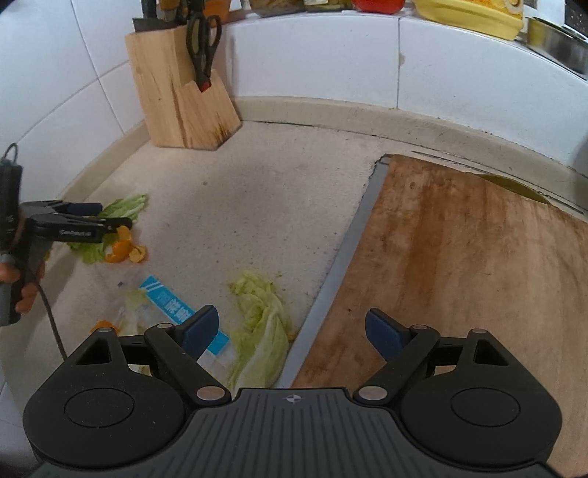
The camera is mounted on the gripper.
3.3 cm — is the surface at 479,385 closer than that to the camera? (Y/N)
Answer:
N
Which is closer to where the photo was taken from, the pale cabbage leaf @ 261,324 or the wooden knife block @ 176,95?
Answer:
the pale cabbage leaf
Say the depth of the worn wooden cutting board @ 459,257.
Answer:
17.9 cm
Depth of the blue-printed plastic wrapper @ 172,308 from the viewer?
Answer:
20.7 cm
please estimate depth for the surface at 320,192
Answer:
27.4 cm
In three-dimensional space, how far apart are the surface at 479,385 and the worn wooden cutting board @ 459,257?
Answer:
15.0 cm
